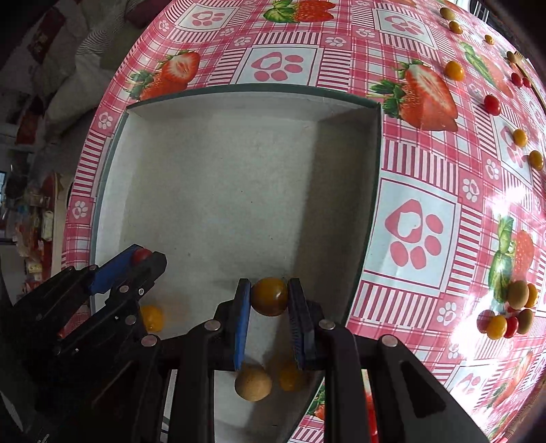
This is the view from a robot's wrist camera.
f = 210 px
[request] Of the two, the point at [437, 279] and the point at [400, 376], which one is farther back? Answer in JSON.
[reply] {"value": "point at [437, 279]"}
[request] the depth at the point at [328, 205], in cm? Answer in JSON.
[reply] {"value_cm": 12.7}
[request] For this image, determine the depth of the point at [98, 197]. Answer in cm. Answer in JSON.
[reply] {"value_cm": 14.1}
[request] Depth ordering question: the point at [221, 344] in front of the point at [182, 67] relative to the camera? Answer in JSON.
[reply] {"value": true}
